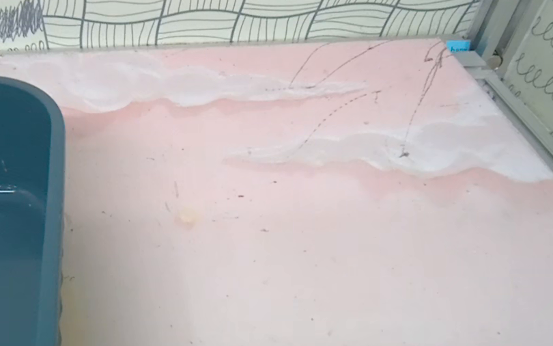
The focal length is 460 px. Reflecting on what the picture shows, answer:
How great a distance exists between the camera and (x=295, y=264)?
9.39 inches

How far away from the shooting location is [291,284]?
0.228 metres

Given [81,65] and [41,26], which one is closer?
[81,65]

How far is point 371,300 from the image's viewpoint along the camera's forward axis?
231 mm

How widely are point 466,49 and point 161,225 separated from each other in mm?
337

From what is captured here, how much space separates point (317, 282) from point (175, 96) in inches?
6.77

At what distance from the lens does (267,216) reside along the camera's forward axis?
26.1cm

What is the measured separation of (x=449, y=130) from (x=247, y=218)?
0.520ft

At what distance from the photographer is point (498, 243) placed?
10.76 inches

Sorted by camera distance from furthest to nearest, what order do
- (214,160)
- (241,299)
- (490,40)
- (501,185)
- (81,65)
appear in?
(490,40)
(81,65)
(501,185)
(214,160)
(241,299)

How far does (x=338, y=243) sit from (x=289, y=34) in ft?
0.804

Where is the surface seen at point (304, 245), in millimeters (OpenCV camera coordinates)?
(13, 36, 249)

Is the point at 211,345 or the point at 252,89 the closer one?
the point at 211,345

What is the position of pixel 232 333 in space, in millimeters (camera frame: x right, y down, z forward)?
(-20, 67, 202)

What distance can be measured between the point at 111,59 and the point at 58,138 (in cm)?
19.9

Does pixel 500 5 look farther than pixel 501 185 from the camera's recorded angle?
Yes

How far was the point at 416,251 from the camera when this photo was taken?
0.850 ft

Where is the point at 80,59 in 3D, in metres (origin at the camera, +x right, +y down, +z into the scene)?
(-0.156, -0.085, 0.355)

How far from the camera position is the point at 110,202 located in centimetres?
24.8

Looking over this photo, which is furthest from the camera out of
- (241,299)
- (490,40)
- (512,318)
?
(490,40)

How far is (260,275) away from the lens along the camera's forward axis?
0.229m

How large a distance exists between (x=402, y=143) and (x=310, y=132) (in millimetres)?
57

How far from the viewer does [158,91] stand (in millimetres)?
337
